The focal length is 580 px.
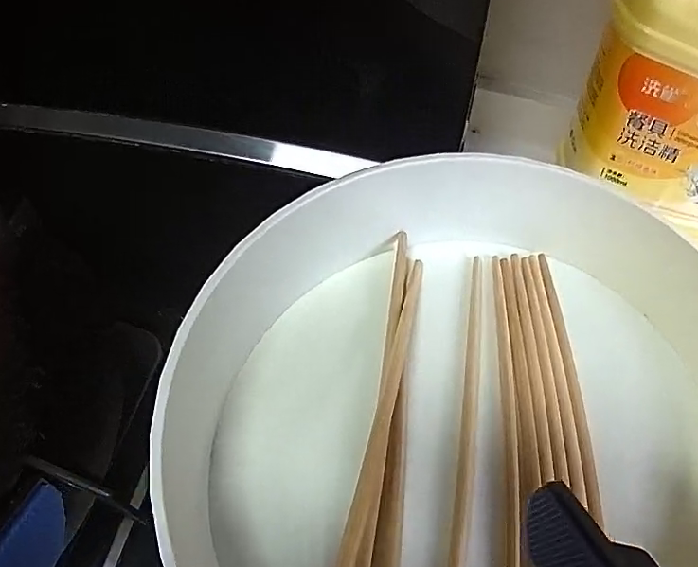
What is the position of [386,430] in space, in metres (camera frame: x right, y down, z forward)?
(0.017, 0.065, 0.252)

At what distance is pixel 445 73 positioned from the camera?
1.016 ft

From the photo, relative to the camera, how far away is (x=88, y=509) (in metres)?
0.206

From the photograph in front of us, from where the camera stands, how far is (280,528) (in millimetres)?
230

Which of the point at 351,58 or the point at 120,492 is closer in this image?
the point at 120,492

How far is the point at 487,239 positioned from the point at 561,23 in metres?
0.162

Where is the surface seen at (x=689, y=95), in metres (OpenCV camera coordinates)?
(0.179, -0.100, 0.257)

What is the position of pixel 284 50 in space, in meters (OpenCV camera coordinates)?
(-0.036, -0.138, 0.324)

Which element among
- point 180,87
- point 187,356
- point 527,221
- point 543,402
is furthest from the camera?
point 180,87

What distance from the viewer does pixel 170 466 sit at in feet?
0.645

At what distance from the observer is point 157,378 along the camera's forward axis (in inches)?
11.07

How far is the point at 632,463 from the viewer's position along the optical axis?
0.253 meters

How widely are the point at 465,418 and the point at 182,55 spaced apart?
276 millimetres

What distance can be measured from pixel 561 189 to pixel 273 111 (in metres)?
0.186

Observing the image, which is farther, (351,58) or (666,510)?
(351,58)

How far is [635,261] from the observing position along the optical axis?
0.954 ft

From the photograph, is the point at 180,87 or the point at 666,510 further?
the point at 180,87

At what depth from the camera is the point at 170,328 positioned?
0.305 metres

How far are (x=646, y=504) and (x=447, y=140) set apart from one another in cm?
23.5

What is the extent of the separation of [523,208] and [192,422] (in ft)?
0.651

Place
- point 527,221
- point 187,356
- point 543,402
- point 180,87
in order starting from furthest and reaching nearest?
point 180,87, point 527,221, point 543,402, point 187,356

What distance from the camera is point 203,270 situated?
333mm

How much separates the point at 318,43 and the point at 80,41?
0.173 metres
